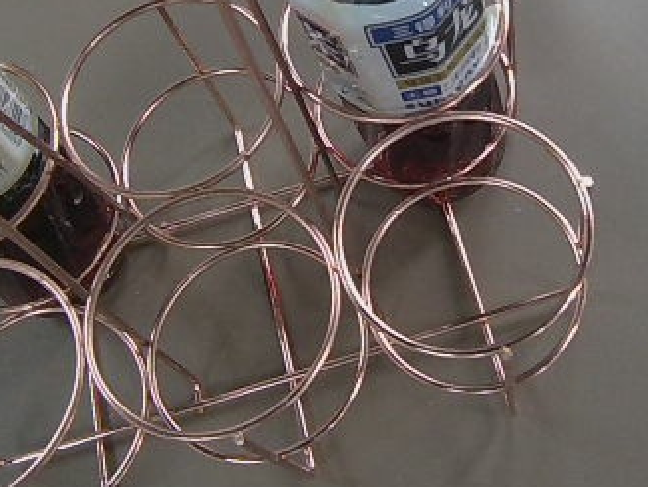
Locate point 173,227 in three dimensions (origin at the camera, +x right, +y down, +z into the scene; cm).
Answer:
(-7.2, -0.8, 45.5)

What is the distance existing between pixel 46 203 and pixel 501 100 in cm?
18.8

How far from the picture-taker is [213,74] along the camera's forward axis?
1.575 ft

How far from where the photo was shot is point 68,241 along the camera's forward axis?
0.393 m

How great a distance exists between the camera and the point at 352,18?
27.1 centimetres

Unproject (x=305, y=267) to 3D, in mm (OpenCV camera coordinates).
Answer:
(-9, 11, 436)

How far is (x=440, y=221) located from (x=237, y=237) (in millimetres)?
97

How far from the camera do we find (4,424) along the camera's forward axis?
0.442 meters

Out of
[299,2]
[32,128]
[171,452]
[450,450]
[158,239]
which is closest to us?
[299,2]

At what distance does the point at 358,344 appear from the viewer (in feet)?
1.371

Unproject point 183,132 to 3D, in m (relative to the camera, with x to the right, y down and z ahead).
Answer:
(-0.071, -0.057, 0.475)

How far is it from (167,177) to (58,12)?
5.04 inches

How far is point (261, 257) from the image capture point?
1.443 feet

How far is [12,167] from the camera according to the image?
1.141 feet

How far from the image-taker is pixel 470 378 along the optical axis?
403 mm

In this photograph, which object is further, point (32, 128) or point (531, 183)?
point (531, 183)

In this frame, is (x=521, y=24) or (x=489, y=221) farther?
(x=521, y=24)

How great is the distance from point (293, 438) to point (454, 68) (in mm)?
185

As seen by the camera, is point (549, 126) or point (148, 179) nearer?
point (549, 126)

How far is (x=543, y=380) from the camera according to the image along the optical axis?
396 mm

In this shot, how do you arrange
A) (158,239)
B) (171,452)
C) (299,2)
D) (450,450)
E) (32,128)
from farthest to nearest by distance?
(158,239) → (171,452) → (450,450) → (32,128) → (299,2)

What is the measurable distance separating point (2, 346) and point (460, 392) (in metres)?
0.215

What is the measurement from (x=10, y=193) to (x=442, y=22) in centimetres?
17.7
